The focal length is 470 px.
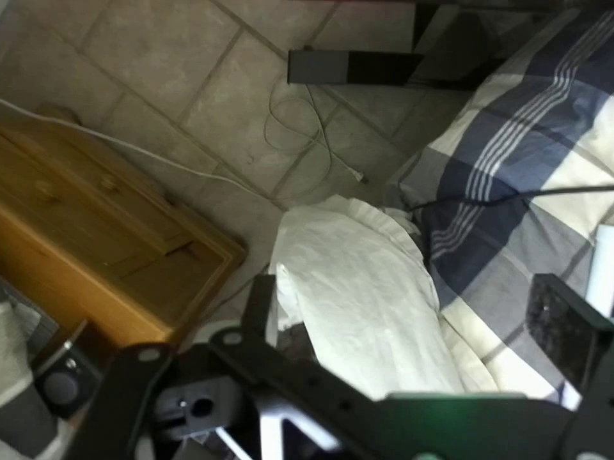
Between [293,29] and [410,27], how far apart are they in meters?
0.291

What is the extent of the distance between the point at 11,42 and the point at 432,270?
1.268 meters

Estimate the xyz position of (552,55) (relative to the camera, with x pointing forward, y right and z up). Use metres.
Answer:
(0.630, 0.333, 0.236)

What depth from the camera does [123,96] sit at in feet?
4.094

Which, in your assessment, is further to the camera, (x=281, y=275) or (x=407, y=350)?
(x=281, y=275)

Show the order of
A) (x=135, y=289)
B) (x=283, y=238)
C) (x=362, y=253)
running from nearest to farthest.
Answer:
(x=362, y=253)
(x=283, y=238)
(x=135, y=289)

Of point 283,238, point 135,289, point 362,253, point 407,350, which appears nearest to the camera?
point 407,350

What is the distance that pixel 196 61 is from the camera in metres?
1.217

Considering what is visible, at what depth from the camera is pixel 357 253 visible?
22.79 inches

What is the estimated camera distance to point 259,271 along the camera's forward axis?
1.294 m

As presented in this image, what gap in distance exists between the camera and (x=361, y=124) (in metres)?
1.197

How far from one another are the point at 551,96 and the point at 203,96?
879 mm

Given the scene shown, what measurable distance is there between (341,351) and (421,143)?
0.787 metres

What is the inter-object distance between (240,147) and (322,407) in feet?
3.917

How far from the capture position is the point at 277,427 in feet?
0.313

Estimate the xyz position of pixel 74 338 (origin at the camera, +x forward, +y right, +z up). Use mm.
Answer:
(572, -280, -132)

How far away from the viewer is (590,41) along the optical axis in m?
0.592

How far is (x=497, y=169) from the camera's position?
1.934 ft

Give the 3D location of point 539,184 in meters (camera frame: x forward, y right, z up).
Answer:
(0.554, 0.277, 0.055)

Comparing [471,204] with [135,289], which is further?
[135,289]

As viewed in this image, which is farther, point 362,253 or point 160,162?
point 160,162

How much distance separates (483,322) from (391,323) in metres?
0.114

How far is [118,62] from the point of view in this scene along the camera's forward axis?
1.238 metres
